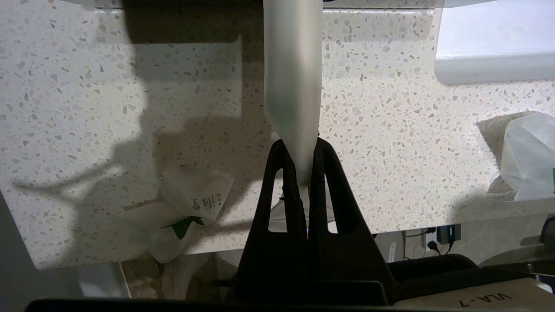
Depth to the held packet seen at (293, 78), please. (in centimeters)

10.8

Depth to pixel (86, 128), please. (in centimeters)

19.3

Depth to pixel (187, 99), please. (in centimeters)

19.4

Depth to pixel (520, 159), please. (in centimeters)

21.4

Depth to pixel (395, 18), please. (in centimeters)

19.2

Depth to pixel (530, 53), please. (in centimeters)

21.1

